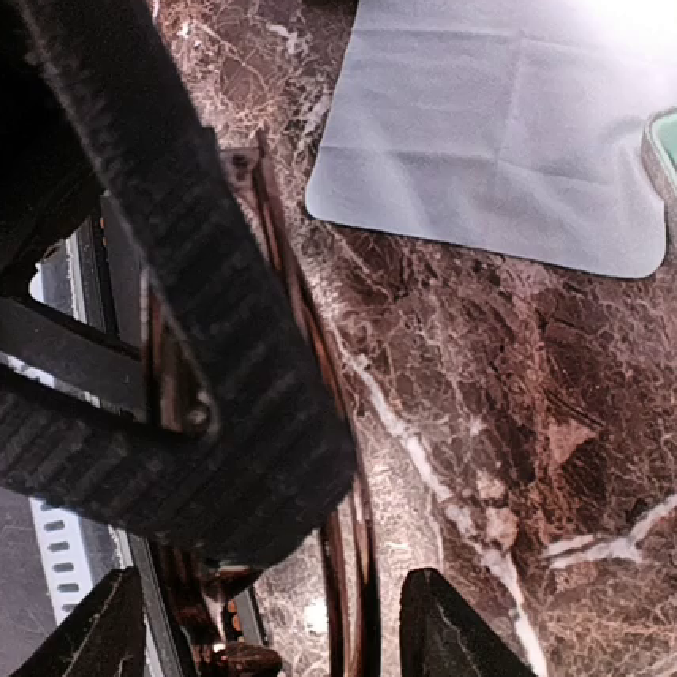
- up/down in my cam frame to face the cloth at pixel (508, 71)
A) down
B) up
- B
